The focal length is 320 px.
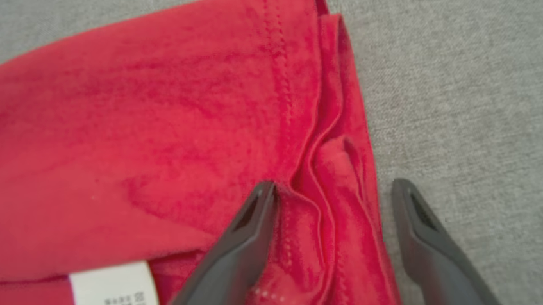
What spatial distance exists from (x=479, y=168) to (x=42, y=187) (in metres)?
0.15

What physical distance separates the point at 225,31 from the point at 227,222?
6.3cm

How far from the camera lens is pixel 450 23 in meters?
0.11

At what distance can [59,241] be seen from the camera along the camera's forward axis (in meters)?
0.11

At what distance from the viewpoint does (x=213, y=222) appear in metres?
0.10

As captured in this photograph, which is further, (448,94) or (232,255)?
(448,94)

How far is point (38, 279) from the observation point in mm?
109

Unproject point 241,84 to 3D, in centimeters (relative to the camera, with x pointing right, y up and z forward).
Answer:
(-1.0, 2.3, 11.2)

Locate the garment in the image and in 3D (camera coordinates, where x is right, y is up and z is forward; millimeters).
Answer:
[136, 127], at (-48, 9, 122)

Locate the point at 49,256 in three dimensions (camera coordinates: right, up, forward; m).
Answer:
(-0.069, -0.033, 0.107)

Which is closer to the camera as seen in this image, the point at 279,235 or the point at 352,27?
the point at 279,235

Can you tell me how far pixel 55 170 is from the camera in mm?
125

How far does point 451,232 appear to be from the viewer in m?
0.08

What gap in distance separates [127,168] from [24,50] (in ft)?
0.35

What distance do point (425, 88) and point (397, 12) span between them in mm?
37

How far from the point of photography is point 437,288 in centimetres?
6.4

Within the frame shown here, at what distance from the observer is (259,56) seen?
109 millimetres

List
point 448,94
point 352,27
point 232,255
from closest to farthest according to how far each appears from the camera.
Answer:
point 232,255 < point 448,94 < point 352,27
